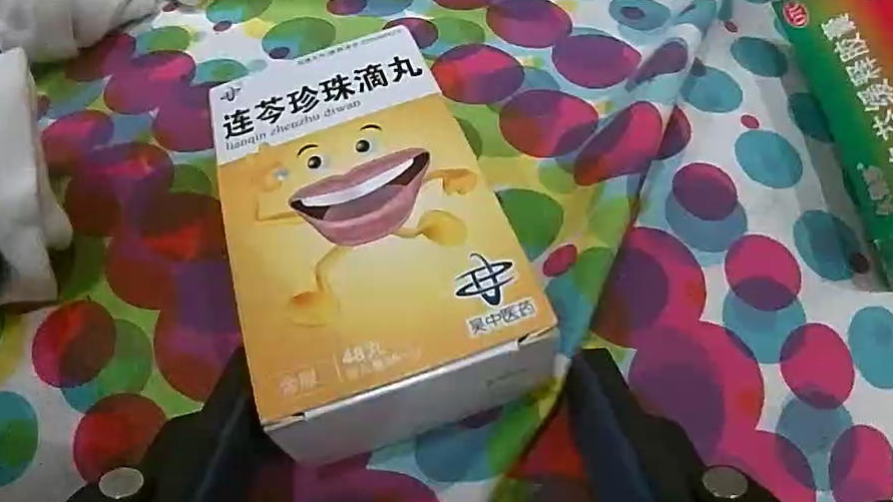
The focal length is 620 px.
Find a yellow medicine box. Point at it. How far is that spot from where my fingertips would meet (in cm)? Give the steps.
Where the fingertips would meet: at (424, 374), depth ≈ 12.9 cm
Yellow medicine box: at (373, 226), depth ≈ 11.1 cm
Ahead = object depth - fingertip depth = 11.1 - 12.9 = -1.8 cm
Right of the fingertips ≈ -0.9 cm
Down from the fingertips ≈ -3.2 cm
Straight-line distance = √(ahead² + right² + down²) = √((-1.8)² + (-0.9)² + (-3.2)²) = 3.8 cm
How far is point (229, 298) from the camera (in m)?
0.138
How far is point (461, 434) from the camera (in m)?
0.109
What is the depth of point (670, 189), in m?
0.158
